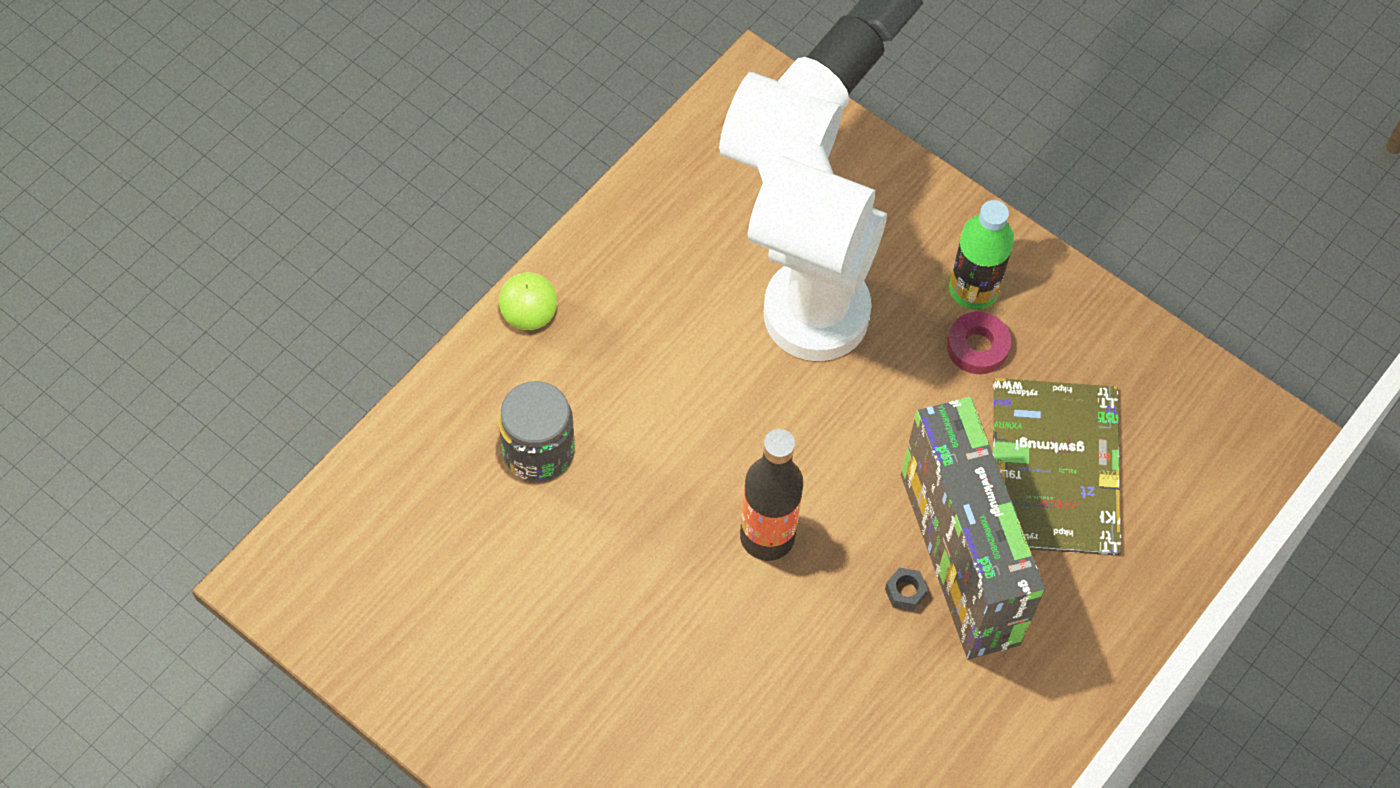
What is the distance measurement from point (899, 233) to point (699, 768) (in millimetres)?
682

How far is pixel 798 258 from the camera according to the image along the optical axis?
7.136 ft

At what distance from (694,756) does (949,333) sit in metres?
0.565

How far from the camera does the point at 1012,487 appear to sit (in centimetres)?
240.2

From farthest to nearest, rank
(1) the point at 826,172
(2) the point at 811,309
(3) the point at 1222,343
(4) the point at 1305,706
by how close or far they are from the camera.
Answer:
1. (3) the point at 1222,343
2. (4) the point at 1305,706
3. (2) the point at 811,309
4. (1) the point at 826,172

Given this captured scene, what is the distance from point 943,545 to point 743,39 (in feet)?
2.377

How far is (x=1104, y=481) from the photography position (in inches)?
94.79

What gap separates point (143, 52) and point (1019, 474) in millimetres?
1980

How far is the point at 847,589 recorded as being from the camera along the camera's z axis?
2353mm

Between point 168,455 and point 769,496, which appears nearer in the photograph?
point 769,496

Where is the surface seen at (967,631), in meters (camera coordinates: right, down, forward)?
(0.278, 0.246, 2.289)

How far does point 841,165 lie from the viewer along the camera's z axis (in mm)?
2595

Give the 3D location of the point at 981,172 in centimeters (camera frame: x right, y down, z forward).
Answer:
(47.0, -37.0, 368.1)

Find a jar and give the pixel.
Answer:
[536, 431]

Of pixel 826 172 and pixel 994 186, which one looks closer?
pixel 826 172

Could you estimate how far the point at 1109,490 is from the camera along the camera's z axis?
2403 mm

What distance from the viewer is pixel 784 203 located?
7.022ft

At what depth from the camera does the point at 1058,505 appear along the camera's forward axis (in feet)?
7.852
